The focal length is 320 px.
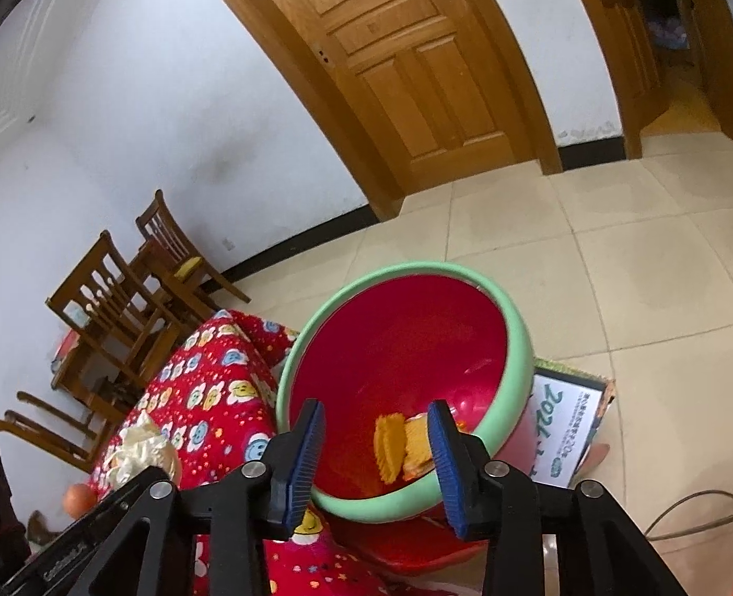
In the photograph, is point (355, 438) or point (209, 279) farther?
point (209, 279)

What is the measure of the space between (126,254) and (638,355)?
3659 mm

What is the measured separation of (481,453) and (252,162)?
73.68 inches

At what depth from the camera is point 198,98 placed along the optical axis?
4.440 feet

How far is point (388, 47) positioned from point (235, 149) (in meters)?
0.973

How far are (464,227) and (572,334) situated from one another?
71.7 cm

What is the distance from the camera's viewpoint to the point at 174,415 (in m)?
0.342

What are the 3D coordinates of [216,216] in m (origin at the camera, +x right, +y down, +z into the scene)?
(-1.017, -0.567, 1.979)

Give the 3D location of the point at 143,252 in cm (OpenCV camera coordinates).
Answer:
(-106.4, -23.7, 126.8)

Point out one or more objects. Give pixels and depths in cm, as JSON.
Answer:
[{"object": "orange wrapper", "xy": [400, 445], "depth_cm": 38.8}, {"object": "basin", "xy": [516, 343], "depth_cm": 19.6}]

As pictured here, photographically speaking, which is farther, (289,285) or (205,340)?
(289,285)

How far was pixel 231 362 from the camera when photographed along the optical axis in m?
0.345

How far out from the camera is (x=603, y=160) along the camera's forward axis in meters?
1.085

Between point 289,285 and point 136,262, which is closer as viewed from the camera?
point 136,262

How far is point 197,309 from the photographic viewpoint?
4.943 feet

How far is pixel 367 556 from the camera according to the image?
18.9 centimetres

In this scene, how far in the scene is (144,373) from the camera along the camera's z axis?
111.5 centimetres

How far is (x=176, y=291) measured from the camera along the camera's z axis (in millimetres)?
1420
